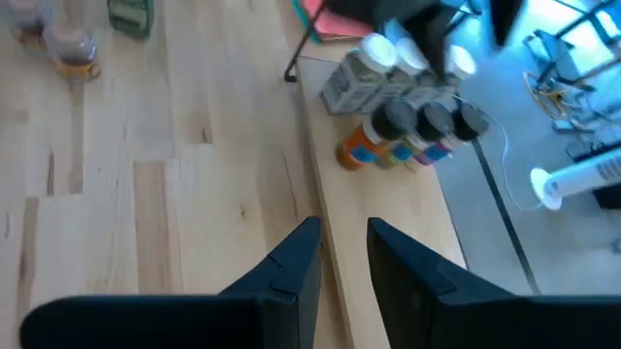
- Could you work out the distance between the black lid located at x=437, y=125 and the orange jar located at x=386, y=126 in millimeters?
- 65 mm
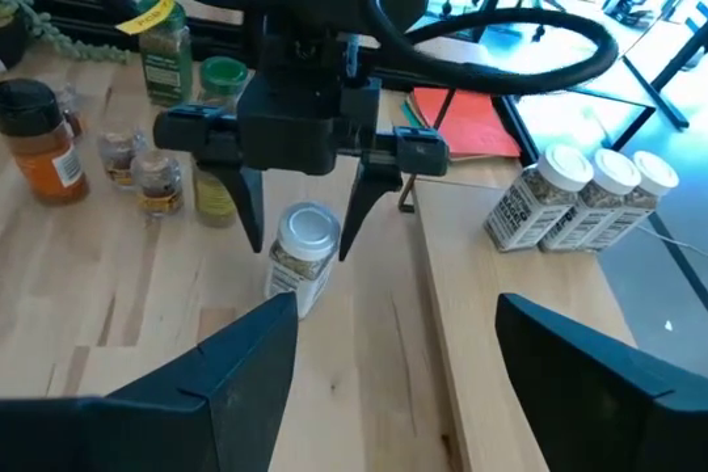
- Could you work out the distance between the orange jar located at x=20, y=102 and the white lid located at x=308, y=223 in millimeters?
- 233 mm
